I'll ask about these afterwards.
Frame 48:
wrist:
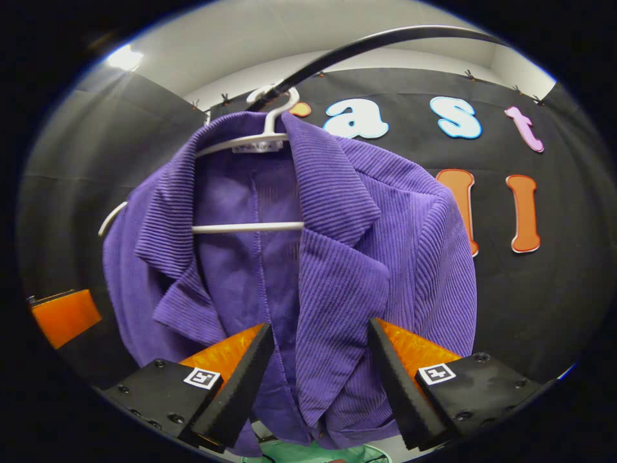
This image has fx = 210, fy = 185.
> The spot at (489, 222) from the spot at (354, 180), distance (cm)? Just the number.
60.4
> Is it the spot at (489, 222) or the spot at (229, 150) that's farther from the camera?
spot at (489, 222)
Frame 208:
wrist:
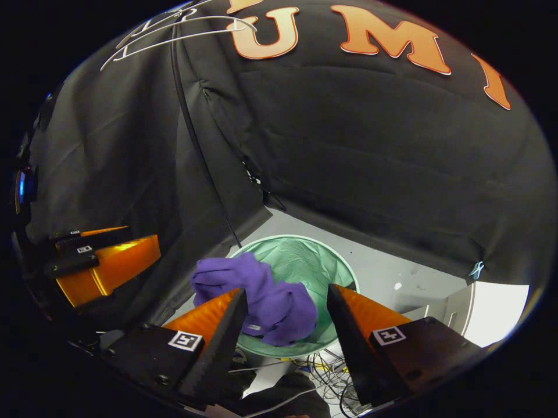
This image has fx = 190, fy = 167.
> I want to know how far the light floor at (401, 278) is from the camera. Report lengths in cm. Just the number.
74.7
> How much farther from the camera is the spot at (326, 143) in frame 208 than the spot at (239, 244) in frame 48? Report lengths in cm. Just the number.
45.9
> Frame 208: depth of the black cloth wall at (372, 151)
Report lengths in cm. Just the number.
57.1
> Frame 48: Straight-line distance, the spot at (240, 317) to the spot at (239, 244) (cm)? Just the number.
8.3
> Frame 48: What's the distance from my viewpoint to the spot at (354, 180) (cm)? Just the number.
16.6
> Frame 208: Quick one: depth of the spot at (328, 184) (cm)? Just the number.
78.1
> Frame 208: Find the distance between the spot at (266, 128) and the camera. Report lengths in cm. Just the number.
72.8
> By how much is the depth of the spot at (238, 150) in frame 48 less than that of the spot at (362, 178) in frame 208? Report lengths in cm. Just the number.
47.5
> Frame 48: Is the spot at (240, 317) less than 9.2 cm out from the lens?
no
